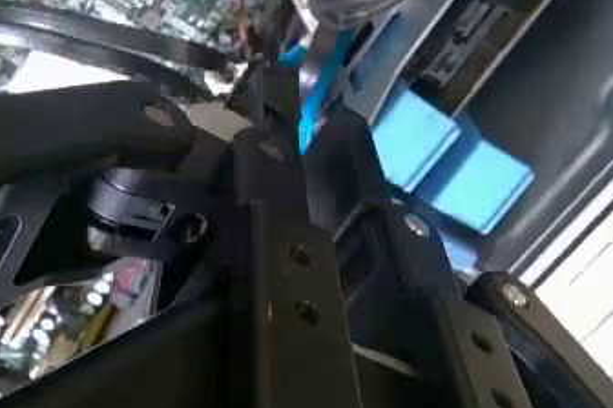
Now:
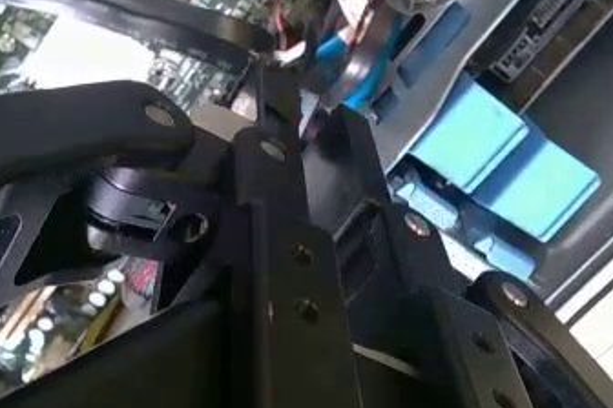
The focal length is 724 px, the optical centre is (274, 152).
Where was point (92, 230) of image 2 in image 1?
on the gripper
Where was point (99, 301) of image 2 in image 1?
[97, 301]
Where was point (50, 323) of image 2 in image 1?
[51, 323]
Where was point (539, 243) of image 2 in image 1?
[480, 235]
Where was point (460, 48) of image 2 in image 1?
[398, 56]
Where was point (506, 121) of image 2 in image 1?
[439, 123]
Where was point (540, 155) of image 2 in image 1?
[475, 154]
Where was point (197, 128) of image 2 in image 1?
on the gripper
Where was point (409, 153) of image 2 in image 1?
hidden
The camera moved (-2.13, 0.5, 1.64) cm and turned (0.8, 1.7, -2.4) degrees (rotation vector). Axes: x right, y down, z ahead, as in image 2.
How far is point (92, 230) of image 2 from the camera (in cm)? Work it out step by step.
Match in image 1: it moves with the camera, so can't triangulate
Depth ~ 10.3 cm
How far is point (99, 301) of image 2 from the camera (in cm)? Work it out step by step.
Match in image 1: (97, 301)
Lens distortion: small
Without the rotation = (97, 301) rotated by (-0.8, -1.7, 2.4) degrees = (67, 305)
Disparity in x = 67 - 99 = -32 px
Pixels from centre = 67 - 274 = -207 px
Depth = (focal length * move right - pixels from centre * move ahead) / disparity = (724 * (-2.13) - (-207) * 1.64) / (-32) = (-1542.12 - (-339.48)) / (-32) = -1202.64 / (-32) = 37.6 cm
